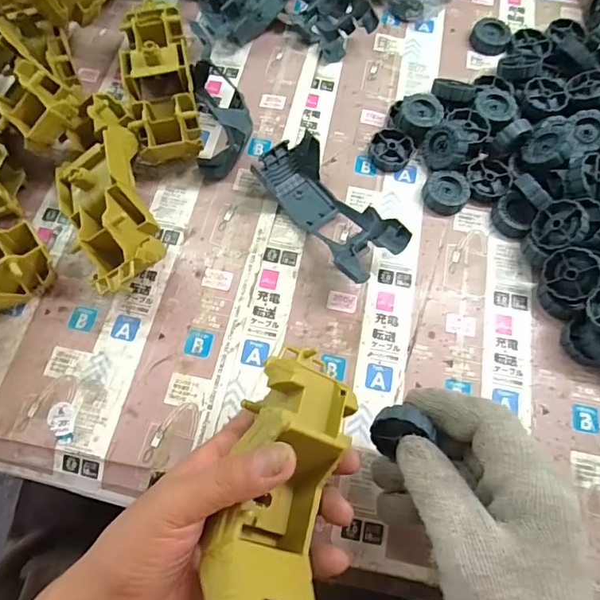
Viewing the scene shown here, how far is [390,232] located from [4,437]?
1.069 ft

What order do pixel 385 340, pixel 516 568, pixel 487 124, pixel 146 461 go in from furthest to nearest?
pixel 487 124, pixel 385 340, pixel 146 461, pixel 516 568

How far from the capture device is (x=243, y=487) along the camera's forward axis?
22.4 centimetres

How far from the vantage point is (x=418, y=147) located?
1.393 feet

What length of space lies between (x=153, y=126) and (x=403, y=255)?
240 millimetres

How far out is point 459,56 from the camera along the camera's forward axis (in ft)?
1.587

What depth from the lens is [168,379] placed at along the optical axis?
35.1 cm

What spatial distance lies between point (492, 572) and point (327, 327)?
0.198m

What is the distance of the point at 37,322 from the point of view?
1.213 ft

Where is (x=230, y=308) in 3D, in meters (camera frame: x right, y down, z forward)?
(-0.055, 0.007, 0.371)

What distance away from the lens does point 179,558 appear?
0.231 meters

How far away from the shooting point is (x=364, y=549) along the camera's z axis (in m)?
0.312

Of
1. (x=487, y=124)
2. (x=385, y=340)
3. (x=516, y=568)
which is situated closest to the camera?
(x=516, y=568)

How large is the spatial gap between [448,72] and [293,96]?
0.160 m

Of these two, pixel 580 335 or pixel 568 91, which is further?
pixel 568 91

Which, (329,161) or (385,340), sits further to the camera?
(329,161)

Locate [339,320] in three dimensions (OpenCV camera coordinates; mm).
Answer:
(31, 16, 371)

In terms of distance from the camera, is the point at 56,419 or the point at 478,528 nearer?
the point at 478,528

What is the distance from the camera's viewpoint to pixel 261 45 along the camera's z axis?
47.7 centimetres

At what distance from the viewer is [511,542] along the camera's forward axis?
22.0 cm

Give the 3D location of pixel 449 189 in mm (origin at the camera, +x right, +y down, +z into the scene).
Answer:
(130, -96, 412)

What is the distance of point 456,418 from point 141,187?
1.053ft

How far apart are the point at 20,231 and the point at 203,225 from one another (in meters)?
0.141
